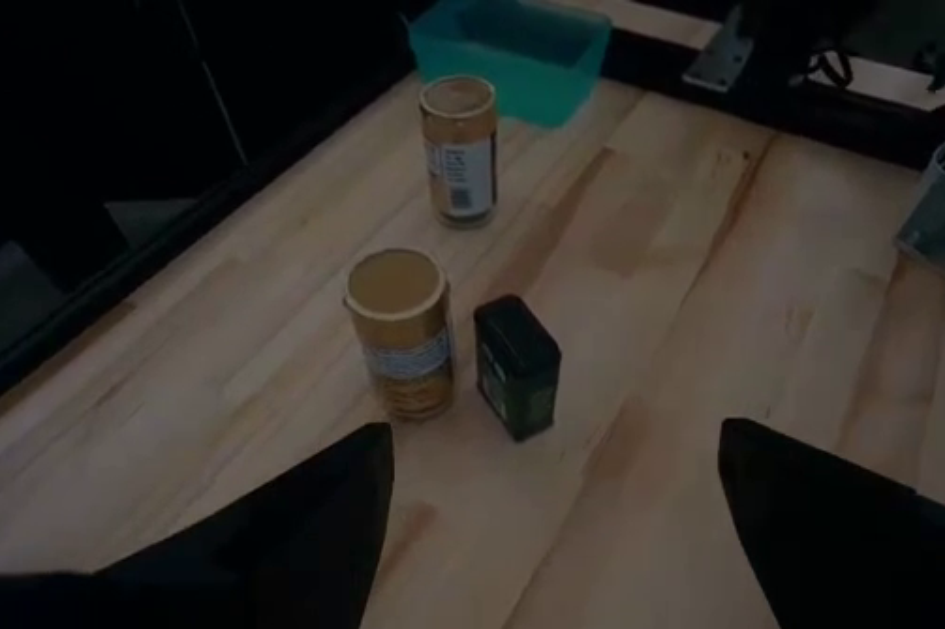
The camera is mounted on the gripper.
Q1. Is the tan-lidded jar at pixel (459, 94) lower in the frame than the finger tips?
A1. no

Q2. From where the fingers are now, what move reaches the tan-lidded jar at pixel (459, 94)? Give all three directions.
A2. 46mm left, 76mm up, 407mm forward

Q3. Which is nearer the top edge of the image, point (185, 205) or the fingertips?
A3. point (185, 205)

